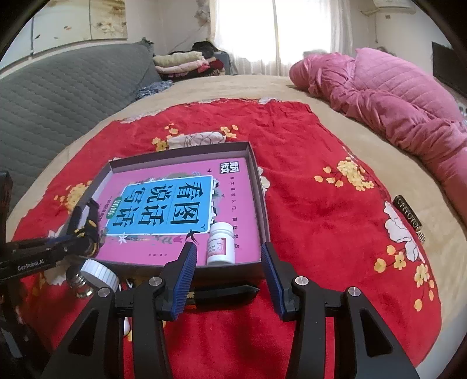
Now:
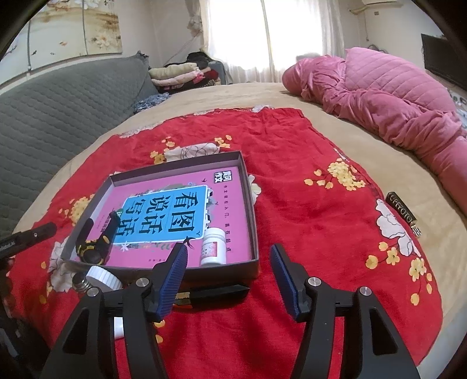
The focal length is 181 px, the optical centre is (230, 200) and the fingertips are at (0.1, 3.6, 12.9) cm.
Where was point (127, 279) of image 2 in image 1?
[125, 274]
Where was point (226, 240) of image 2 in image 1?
[234, 236]
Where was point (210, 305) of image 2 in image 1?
[215, 306]
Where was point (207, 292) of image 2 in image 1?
[213, 292]
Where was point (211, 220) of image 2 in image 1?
[217, 213]
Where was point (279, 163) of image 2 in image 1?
[287, 157]
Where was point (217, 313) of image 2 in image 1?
[222, 314]
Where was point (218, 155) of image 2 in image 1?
[224, 144]
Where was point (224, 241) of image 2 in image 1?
[233, 237]
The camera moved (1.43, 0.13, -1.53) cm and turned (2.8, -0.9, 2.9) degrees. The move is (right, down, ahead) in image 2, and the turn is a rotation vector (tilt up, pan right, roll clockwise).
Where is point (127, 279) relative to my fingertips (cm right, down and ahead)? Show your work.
In image 1: (125, 274)
Lens distortion: too large to triangulate
Depth by eye: about 18.2 cm
Right of the camera: about -12.7 cm
Down from the camera: about 9.8 cm
From the fingertips = (right, down, depth) - fingertips = (-12.7, 9.8, 18.2) - (0.1, 3.6, 12.9) = (-12.8, 6.2, 5.3) cm
Would closing now pinch that exact spot? no
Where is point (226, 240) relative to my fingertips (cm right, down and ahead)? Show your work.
In image 1: (234, 236)
Lens distortion: small
With the camera's turn undone = (234, 236) rotated by (-2.8, 0.9, -2.9) degrees = (239, 245)
Shift in x = 239 - 226 = 13 px
Pixels from centre = 239 - 230 = 9 px
Depth = (focal length * move right - pixels from centre * move ahead) / shift = (181 * 1.43 - 9 * (-1.53)) / 13 = (258.83 - (-13.77)) / 13 = 272.6 / 13 = 21.0 cm
Right of the camera: about -0.4 cm
Down from the camera: about 4.8 cm
From the fingertips = (right, down, depth) - fingertips = (-0.4, 4.8, 21.0) - (0.1, 3.6, 12.9) = (-0.5, 1.2, 8.1) cm
Would closing now pinch that exact spot? no
